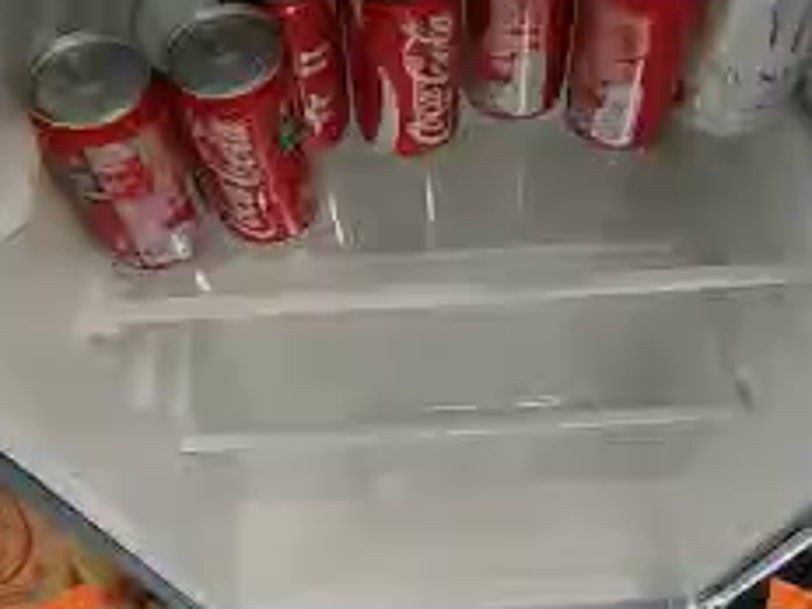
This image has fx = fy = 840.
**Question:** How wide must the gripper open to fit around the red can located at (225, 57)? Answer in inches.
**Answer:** Best guess: 1.8 inches.

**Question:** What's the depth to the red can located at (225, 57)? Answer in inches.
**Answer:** Roughly 13.7 inches.

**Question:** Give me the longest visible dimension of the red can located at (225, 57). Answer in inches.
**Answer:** Best guess, 4.1 inches.

